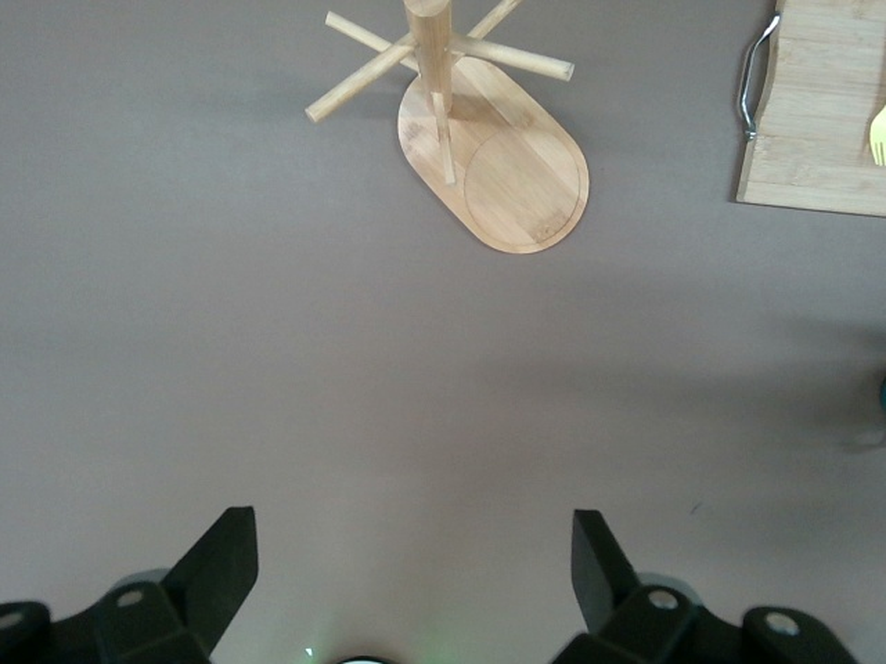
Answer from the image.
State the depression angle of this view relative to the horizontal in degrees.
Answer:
78
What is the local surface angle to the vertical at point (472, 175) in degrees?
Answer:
89
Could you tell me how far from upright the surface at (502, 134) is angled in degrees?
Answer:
90
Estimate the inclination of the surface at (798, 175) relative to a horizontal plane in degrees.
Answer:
1
